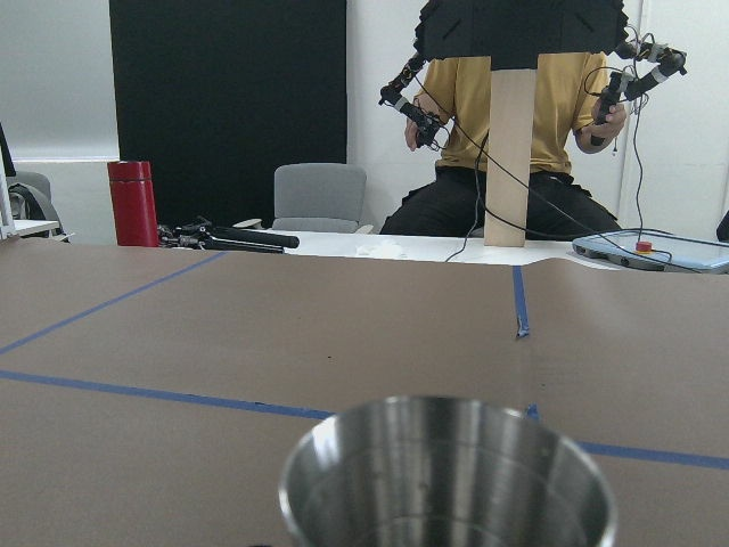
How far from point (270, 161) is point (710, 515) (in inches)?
97.02

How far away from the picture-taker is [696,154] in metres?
2.278

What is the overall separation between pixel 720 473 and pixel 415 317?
268 millimetres

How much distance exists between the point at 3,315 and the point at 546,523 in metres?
0.568

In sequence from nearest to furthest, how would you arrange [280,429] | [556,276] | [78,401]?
[280,429], [78,401], [556,276]

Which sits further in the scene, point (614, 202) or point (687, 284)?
point (614, 202)

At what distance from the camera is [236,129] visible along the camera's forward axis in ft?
8.287

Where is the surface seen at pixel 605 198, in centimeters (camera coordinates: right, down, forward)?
(108.8, -35.1, 239.8)

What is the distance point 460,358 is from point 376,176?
2239 millimetres

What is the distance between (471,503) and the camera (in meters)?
0.101

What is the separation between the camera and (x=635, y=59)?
3.702 ft

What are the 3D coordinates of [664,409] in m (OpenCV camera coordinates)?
(0.184, 0.082, 0.325)

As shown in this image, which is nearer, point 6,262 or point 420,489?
point 420,489

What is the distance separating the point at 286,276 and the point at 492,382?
0.336 meters

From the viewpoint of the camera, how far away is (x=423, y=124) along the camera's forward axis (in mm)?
1434

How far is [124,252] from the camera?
0.767 m

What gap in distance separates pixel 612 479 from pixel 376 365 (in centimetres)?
17.6

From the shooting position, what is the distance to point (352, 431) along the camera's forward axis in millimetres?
98

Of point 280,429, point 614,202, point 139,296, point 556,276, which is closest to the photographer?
point 280,429

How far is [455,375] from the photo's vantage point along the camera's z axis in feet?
1.231

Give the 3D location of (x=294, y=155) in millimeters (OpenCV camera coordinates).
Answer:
(-334, -572, 2508)

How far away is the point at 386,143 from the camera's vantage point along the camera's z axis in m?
2.519

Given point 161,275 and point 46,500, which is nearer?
point 46,500
